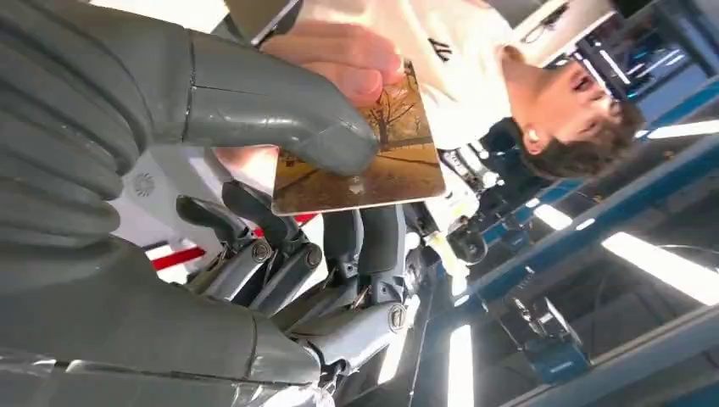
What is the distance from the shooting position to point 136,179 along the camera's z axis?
1.345 metres

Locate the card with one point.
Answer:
(374, 156)

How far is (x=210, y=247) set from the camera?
1.430m
